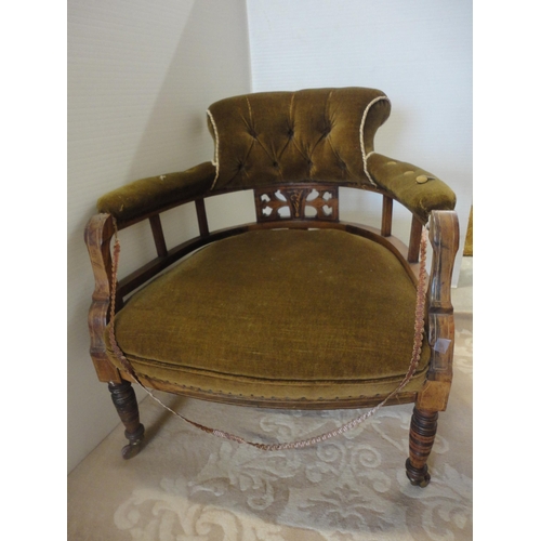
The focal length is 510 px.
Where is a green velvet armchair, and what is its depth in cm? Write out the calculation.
Pixel: (284, 276)
Edges: (92, 302), (456, 250)
Size in the image = sqrt((456 - 92)^2 + (302 - 250)^2) = 368 px
Physical size: about 59.5 cm
Depth = focal length * physical size / size in the image = 510 * 59.5 / 368 = 82.5 cm
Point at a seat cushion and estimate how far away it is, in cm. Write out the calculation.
Pixel: (277, 317)
Edges: (105, 337), (413, 314)
Size in the image = sqrt((413 - 105)^2 + (337 - 314)^2) = 309 px
Physical size: about 47.1 cm
Depth = focal length * physical size / size in the image = 510 * 47.1 / 309 = 77.7 cm
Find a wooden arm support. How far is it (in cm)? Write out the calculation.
Pixel: (439, 311)
Edges: (435, 410), (446, 211)
Size in the image = sqrt((446 - 435)^2 + (410 - 211)^2) = 199 px
Physical size: about 28.4 cm
Depth = focal length * physical size / size in the image = 510 * 28.4 / 199 = 72.8 cm
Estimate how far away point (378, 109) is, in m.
1.038
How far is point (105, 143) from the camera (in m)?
0.944
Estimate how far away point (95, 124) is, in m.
0.914
